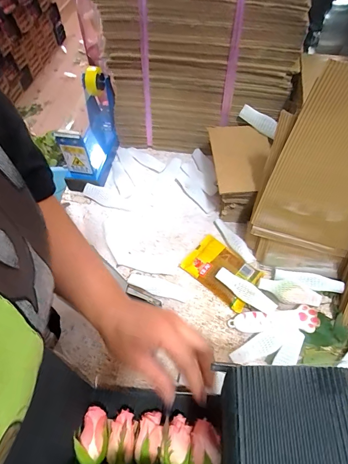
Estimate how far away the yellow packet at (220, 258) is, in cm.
45.4
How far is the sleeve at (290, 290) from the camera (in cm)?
42.5
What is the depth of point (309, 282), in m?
0.422
